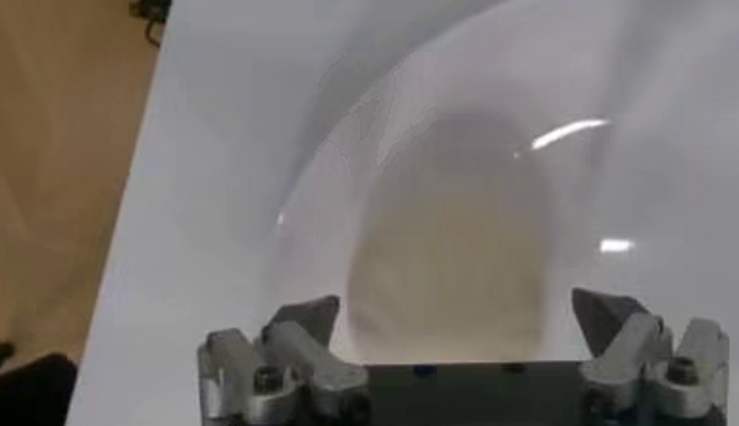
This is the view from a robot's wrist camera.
How far away does the point at 520,180 sit from the point where this was shot (mm)? Reply in plain English. -> From the lens, the point at 520,180 is about 255 mm away.
Tell me which of the point at 189,270 and the point at 724,278 is more distant from the lens. Reply in plain English. -> Depth comparison of the point at 189,270 and the point at 724,278: the farther is the point at 189,270.
Who is nearer to the camera, the point at 139,174 or the point at 734,24? Reply in plain English. -> Depth-wise, of the point at 139,174 and the point at 734,24, the nearer is the point at 734,24.
Report the point-to-point distance between the point at 734,24 and the point at 139,174. [mm] Reply in plain English. -> Straight-line distance, the point at 734,24 to the point at 139,174: 257 mm.
depth from camera for the point at 391,60
[mm] Reply in plain English. -> In this image, the depth of the point at 391,60 is roughly 269 mm.
